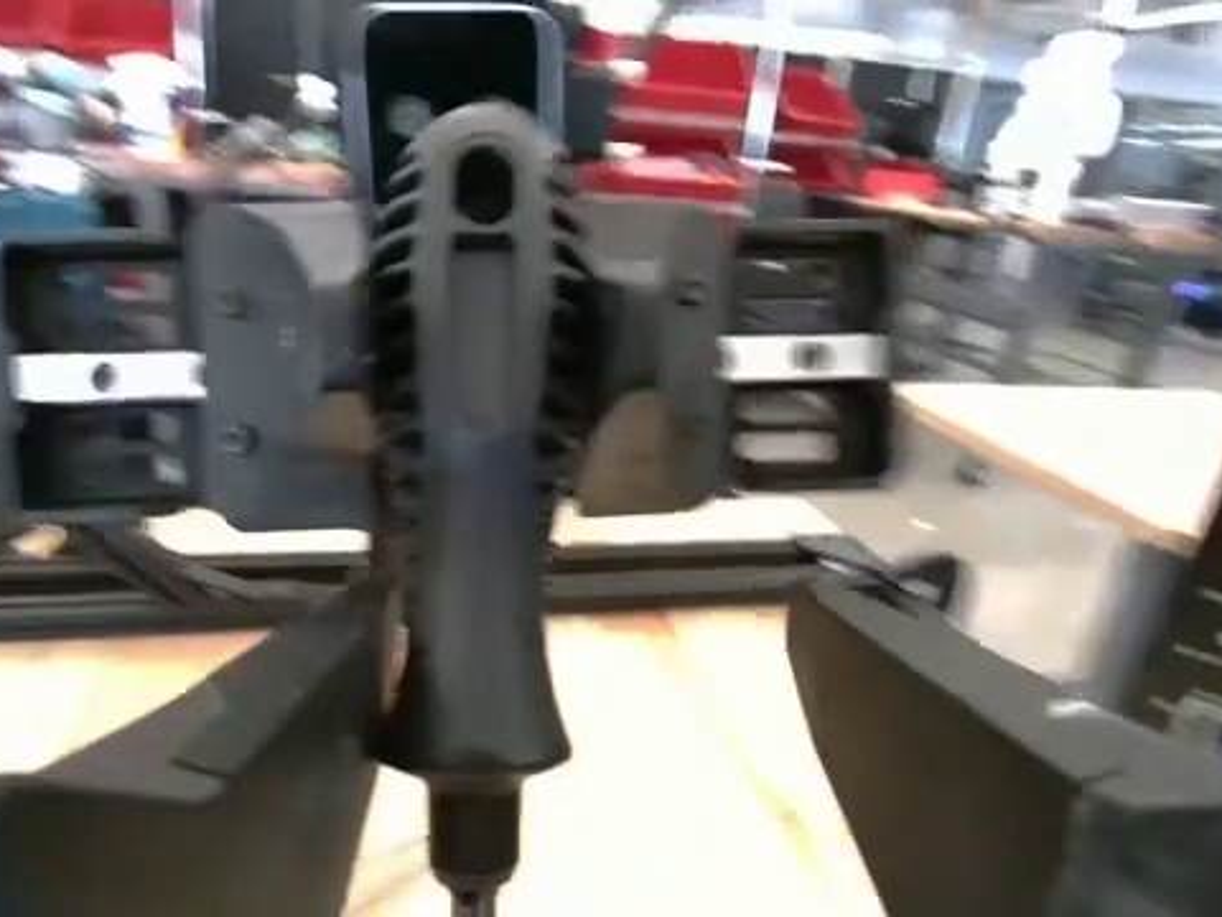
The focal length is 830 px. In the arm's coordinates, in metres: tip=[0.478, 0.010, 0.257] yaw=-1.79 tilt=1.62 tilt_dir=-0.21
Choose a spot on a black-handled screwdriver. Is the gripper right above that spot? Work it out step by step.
Black-handled screwdriver: at (469, 485)
Going straight down, the gripper lands at: (594, 603)
Error right in the picture ≈ -0.016 m
Error up in the picture ≈ -0.007 m (measured in the arm's xy plane; from this camera angle, the point appears above the landing spot)
Picture right, in the arm's axes = (cos(yaw), sin(yaw)) = (cos(-1.79), sin(-1.79)) = (-0.217, -0.976)
Picture up, in the arm's axes = (-sin(yaw), cos(yaw)) = (0.976, -0.217)
Move = error right × picture right + error up × picture up = -0.016 × (-0.217, -0.976) + (-0.007) × (0.976, -0.217) = (-0.003, 0.017) m
New position = tip + move = (0.478, 0.010) + (-0.003, 0.017) = (0.475, 0.027) m
Distance to move = √((-0.003)² + 0.017²) = 0.017 m
Lined up (within 0.02 m)? 0.017 < 0.02, so yes
